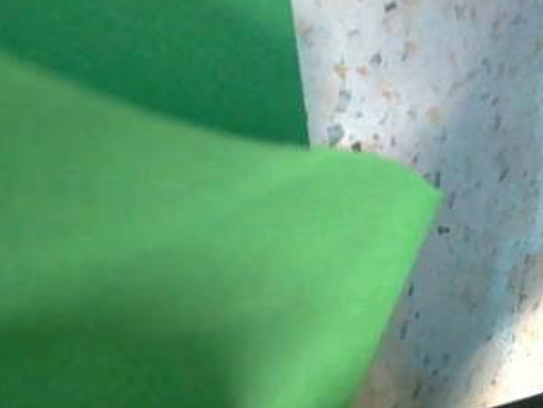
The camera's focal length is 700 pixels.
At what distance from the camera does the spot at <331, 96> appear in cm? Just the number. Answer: 9.1
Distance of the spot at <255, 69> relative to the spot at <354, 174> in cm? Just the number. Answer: 2.4
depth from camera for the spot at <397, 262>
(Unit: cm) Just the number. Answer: 11.0
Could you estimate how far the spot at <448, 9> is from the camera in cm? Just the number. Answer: 10.7
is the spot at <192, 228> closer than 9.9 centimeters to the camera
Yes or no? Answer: Yes
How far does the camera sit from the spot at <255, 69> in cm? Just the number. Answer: 7.9
